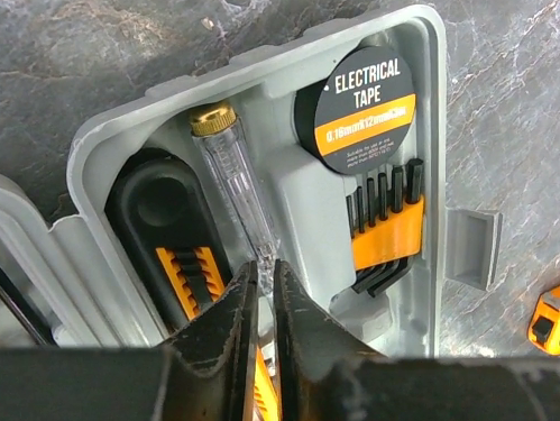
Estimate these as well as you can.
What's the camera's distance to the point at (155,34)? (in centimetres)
11.9 centimeters
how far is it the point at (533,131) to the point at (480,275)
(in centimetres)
9.3 centimeters
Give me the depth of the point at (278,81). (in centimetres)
12.1 centimeters
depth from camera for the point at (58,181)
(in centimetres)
12.2 centimeters
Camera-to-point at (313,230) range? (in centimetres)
15.6 centimeters
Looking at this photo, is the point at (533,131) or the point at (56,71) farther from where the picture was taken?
the point at (533,131)
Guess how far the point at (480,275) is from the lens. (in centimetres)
19.1 centimeters
